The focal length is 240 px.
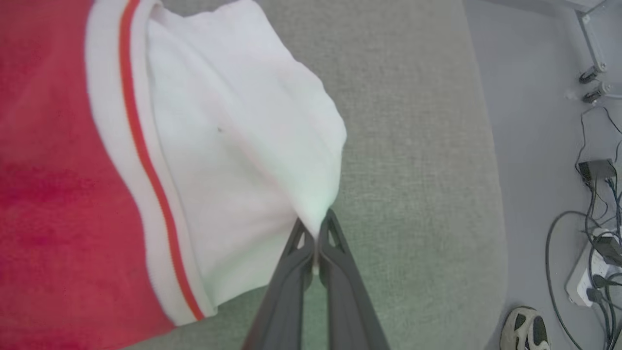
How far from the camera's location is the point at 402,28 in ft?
0.617

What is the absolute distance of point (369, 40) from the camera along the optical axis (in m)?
0.174

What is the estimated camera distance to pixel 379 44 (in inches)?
6.92

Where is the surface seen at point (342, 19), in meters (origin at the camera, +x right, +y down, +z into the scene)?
(0.024, -0.111, 0.171)

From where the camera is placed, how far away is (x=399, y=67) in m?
0.176

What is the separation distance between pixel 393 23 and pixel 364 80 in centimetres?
6.4

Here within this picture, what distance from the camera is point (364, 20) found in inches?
6.99

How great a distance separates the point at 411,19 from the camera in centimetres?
19.4

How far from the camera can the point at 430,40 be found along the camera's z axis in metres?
0.193

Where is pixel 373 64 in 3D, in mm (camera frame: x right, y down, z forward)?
(46, -78, 170)

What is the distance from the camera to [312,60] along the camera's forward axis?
0.519 feet

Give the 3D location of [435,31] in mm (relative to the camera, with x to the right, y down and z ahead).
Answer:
(106, -119, 198)

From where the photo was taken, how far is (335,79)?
16.0cm
